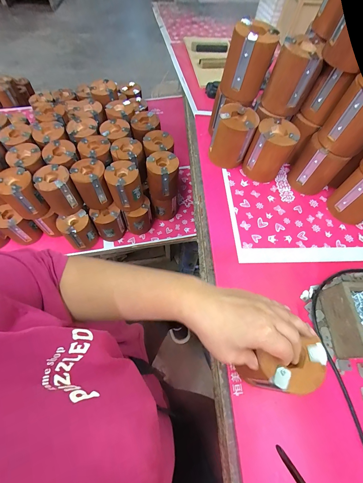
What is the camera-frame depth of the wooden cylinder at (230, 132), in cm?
49.4
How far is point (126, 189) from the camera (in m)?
0.550
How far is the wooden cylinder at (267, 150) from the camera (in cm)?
48.3
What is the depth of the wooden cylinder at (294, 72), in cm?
43.4
